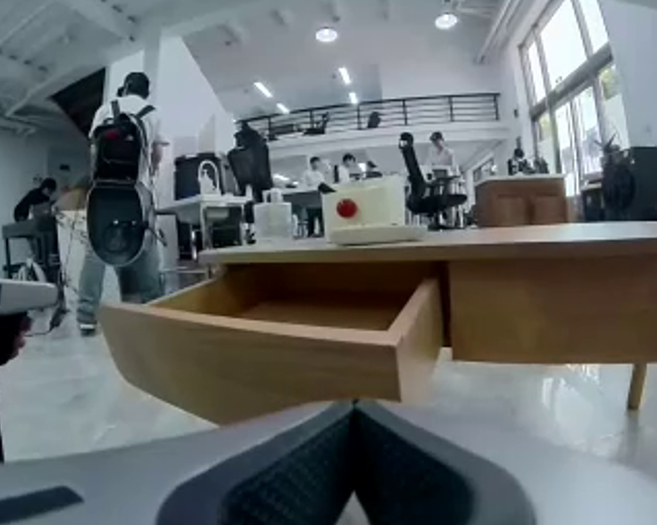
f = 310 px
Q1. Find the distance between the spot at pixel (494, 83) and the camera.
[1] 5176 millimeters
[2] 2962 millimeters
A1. [1]

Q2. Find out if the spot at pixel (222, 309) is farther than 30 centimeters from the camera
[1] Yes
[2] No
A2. [1]

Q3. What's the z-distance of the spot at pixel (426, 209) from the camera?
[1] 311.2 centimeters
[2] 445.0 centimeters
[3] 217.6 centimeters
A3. [1]

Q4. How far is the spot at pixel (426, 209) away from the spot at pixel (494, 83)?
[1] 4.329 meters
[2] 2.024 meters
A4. [1]

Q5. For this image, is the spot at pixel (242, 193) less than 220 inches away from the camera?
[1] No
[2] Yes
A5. [2]

